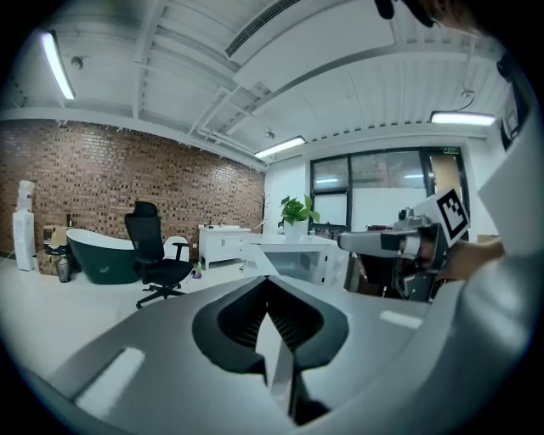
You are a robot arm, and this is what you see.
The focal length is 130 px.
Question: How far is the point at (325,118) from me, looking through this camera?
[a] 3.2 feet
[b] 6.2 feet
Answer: b

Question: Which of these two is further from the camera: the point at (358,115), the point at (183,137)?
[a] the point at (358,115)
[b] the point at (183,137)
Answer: b

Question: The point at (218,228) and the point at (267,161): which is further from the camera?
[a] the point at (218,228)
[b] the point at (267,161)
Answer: b

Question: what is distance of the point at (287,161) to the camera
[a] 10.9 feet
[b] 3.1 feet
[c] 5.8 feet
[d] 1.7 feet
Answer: a

